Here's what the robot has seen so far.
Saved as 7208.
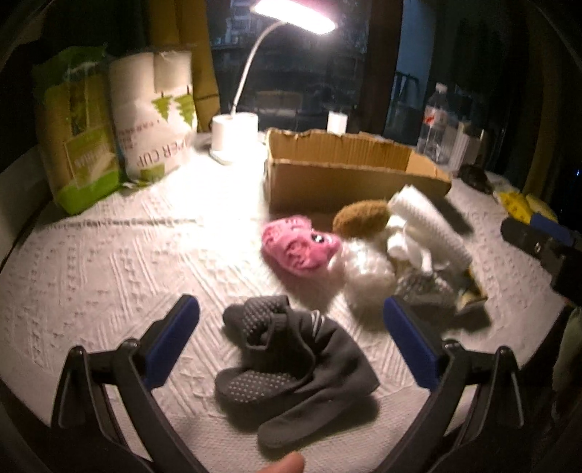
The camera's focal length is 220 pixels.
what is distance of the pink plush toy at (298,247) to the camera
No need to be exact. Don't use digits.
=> Eighteen centimetres
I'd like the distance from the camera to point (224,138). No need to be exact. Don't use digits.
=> Thirty-six centimetres
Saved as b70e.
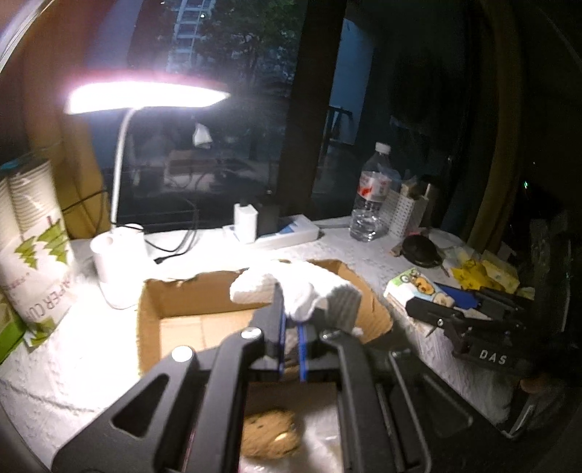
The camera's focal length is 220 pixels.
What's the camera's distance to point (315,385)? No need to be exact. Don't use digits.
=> Twenty-one centimetres
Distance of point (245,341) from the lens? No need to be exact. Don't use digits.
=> Seven centimetres
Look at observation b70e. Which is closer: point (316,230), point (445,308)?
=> Point (445,308)
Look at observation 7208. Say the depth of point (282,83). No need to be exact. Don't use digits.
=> Forty-nine centimetres
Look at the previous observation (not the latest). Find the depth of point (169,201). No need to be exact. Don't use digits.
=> Twenty-seven centimetres
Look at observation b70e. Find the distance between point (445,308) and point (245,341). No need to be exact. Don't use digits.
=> Sixteen centimetres
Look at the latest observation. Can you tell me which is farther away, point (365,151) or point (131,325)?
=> Point (365,151)
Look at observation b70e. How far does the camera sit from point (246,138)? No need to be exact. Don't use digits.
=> Forty-seven centimetres
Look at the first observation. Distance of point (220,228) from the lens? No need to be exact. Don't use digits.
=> Twenty-four centimetres
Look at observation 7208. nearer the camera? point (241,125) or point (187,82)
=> Point (187,82)
